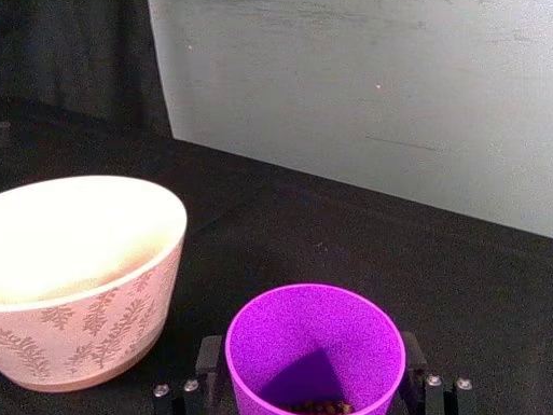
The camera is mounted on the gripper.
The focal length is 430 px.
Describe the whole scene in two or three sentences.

A purple cup with some small brown pieces inside is between the black fingers of a gripper at the bottom of the photo. To its left is a pale pink bowl with a leaf pattern, standing on a black cloth. A grey panel is behind them, with dark fabric at the upper left.

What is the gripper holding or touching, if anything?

A purple cup

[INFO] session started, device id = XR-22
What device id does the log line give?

The device id in the log line is XR-22.

which is deeper the spot at pixel (133, 170) or the spot at pixel (457, 125)

the spot at pixel (457, 125)

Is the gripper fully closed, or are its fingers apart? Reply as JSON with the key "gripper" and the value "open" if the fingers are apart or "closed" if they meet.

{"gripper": "open"}

is the spot at pixel (318, 359) more distant from the lens than the spot at pixel (187, 285)

no

So how far away from us is the bowl @ (54, 278) in this picture? Give it in m.

about 0.288m

Which one is more distant from the lens: the cup @ (290, 348) or the spot at pixel (382, 181)?

the spot at pixel (382, 181)

